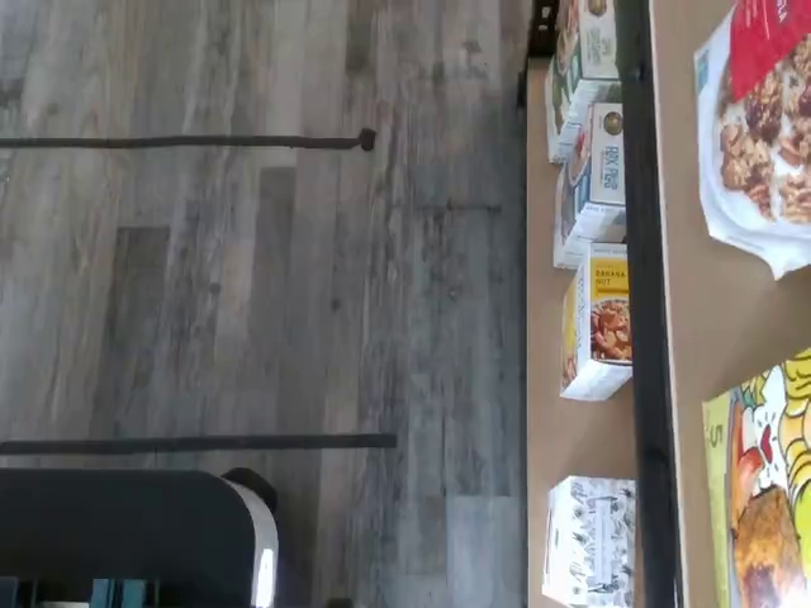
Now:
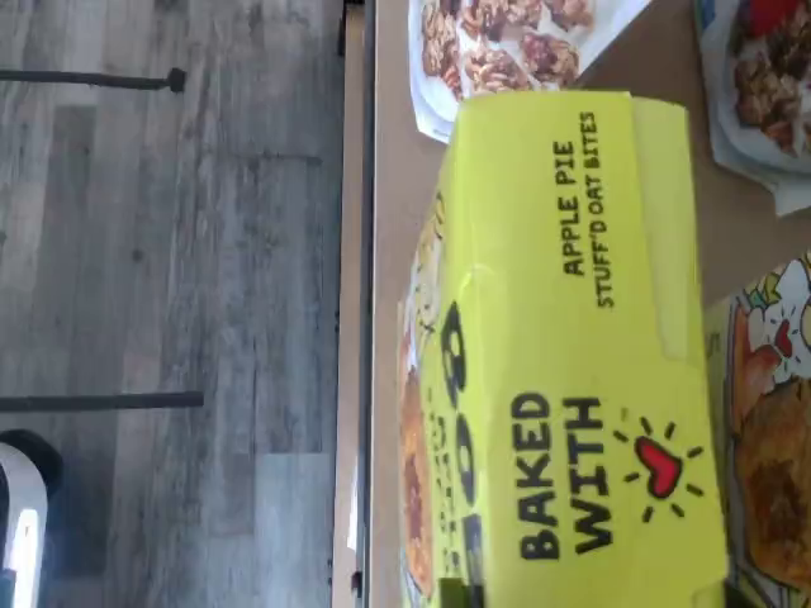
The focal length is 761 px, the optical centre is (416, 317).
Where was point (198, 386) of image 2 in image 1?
[391, 429]
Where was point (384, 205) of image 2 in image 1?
[681, 312]
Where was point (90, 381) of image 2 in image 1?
[296, 422]
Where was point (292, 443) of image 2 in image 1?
[480, 486]
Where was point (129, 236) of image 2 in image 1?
[328, 286]
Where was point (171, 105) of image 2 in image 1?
[362, 163]
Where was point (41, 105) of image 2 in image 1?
[248, 168]
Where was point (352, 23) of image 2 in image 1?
[535, 76]
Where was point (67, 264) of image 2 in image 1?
[274, 313]
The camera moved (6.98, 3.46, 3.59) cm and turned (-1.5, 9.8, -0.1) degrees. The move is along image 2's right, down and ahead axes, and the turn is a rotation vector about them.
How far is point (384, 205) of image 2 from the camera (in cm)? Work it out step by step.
Match in image 1: (681, 312)
Lens distortion: small
Corrected for the turn = (681, 312) rotated by (1.5, -9.8, 0.1) degrees = (542, 293)
Parallax in x = 542 − 384 = 158 px
Pixels from centre = 542 − 416 = 126 px
Depth = (focal length × move right − pixels from centre × move ahead) / parallax = (761 × 6.98 − 126 × 3.59) / 158 = (5311.78 − 452.34) / 158 = 4859.44 / 158 = 30.8 cm
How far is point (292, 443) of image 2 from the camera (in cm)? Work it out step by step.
Match in image 1: (480, 486)
Lens distortion: small
Corrected for the turn = (480, 486) rotated by (1.5, -9.8, 0.1) degrees = (349, 465)
Parallax in x = 349 − 292 = 57 px
Pixels from centre = 349 − 416 = -67 px
Depth = (focal length × move right − pixels from centre × move ahead) / parallax = (761 × 6.98 − (-67) × 3.59) / 57 = (5311.78 − (-240.53)) / 57 = 5552.31 / 57 = 97.4 cm
